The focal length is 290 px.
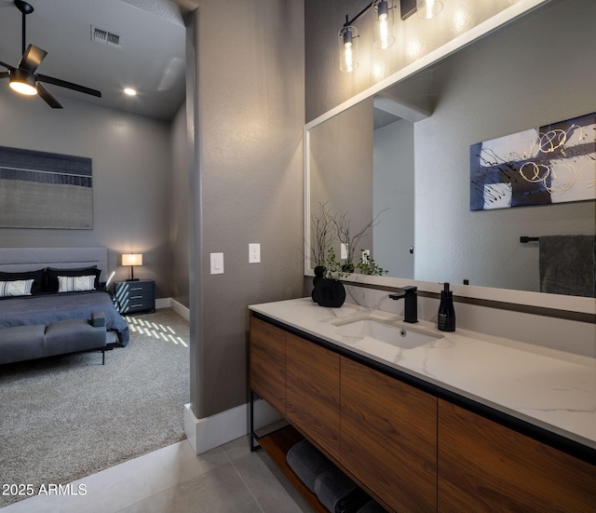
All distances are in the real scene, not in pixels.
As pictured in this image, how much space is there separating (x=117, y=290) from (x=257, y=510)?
4.51m

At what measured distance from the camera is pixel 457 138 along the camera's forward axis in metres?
1.29

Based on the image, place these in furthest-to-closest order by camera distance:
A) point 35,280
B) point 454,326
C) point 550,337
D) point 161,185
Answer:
point 161,185, point 35,280, point 454,326, point 550,337

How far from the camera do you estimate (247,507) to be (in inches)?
54.5

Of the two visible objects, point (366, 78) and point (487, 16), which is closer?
point (487, 16)

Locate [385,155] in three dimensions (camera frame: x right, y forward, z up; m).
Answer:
(0.48, 1.64, 0.56)

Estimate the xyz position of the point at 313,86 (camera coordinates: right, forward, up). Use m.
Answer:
(0.11, 2.06, 1.19)

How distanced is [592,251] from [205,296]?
1702mm

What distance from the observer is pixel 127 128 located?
205 inches

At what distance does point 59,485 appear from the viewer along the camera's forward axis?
59.6 inches

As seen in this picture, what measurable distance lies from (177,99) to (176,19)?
11.3 ft

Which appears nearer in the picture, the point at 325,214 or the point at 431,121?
the point at 431,121

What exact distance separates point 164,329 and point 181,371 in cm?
161

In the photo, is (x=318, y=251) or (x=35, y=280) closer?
(x=318, y=251)

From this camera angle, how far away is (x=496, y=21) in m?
1.12

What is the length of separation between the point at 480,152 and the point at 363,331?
0.96 metres

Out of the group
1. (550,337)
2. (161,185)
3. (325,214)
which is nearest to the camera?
(550,337)

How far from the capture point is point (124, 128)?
5.18 metres

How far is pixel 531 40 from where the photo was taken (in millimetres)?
1061

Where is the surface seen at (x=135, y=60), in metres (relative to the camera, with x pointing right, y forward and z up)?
(-2.04, 3.70, 2.46)

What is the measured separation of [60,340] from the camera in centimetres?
280

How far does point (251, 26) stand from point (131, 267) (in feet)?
15.3

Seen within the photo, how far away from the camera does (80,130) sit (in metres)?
4.79
